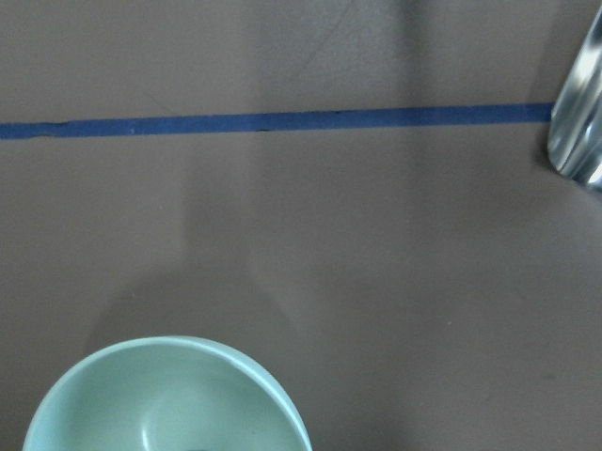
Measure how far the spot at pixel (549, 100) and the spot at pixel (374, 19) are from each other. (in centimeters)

10.1 cm

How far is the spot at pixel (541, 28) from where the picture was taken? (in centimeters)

22.6 cm

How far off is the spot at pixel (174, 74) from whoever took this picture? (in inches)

9.8 in

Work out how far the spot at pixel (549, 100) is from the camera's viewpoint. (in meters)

0.225 m

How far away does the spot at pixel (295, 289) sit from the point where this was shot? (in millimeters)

240 mm

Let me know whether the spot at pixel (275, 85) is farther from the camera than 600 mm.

no

